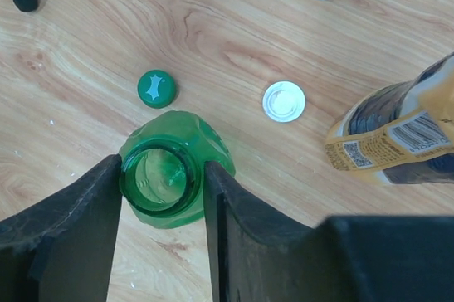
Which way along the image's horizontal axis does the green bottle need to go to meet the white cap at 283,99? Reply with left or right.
right
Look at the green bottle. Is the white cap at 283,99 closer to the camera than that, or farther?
farther
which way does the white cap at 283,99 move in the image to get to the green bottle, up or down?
down
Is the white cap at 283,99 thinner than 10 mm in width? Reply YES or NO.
NO
